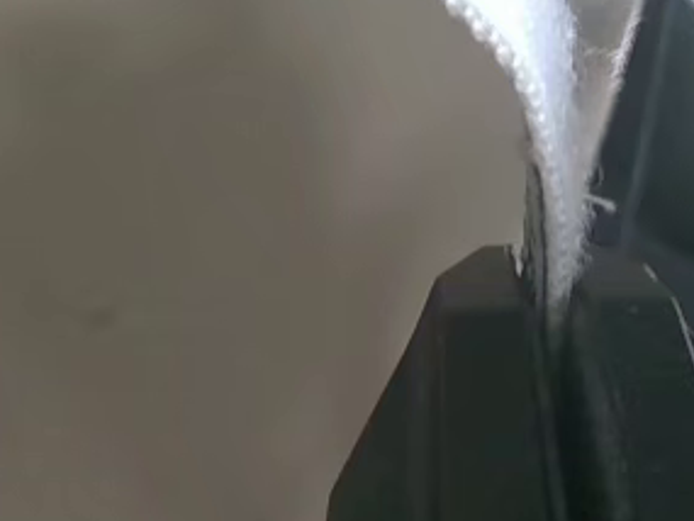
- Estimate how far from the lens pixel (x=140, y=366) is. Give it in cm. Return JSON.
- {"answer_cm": 11.5}
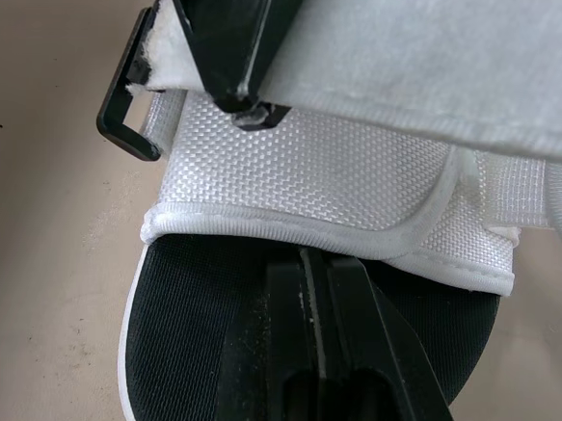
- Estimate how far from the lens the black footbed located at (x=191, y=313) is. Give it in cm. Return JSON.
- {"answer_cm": 8.7}
